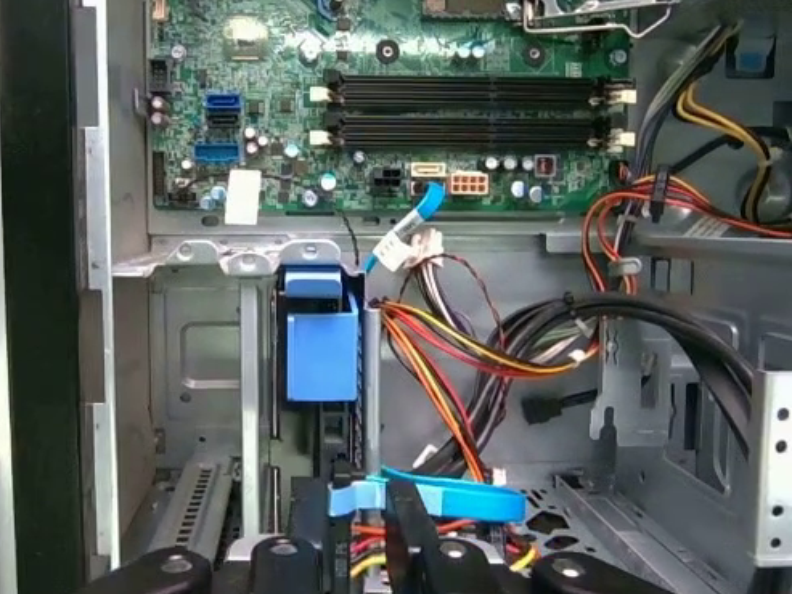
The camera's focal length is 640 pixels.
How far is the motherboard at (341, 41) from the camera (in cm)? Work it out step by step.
True size ~ 24.2 cm
Edges: (149, 40), (629, 43)
Size in pixels = sqrt((629 - 149)**2 + (43 - 40)**2) = 480 px
Depth = focal length * true size / size in pixels = 640 * 24.2 / 480 = 32.3 cm
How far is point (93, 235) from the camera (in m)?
0.173
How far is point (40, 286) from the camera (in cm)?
16.7
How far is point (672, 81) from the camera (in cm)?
31.6
